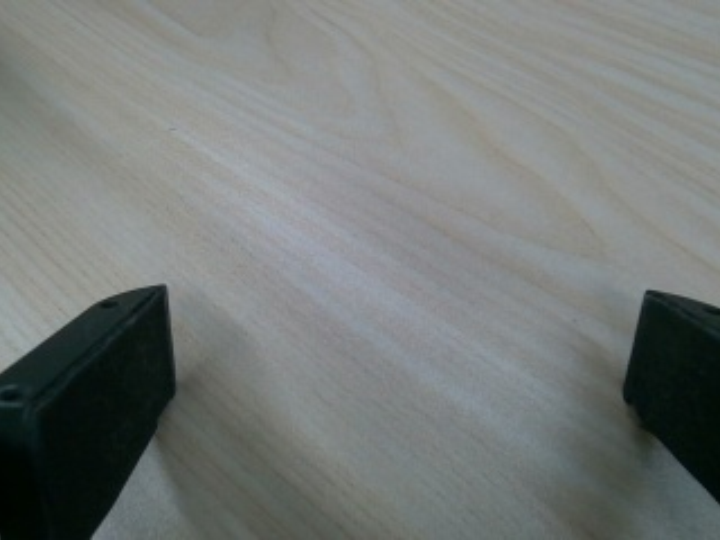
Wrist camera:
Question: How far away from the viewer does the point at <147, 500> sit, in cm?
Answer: 9.0 centimetres.

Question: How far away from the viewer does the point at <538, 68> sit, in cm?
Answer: 14.1 centimetres.

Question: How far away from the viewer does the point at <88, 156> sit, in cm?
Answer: 12.6 centimetres.

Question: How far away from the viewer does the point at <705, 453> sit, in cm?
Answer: 7.2 centimetres.

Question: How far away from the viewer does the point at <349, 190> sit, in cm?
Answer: 12.1 centimetres.

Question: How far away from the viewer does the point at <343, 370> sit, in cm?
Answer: 10.1 centimetres.

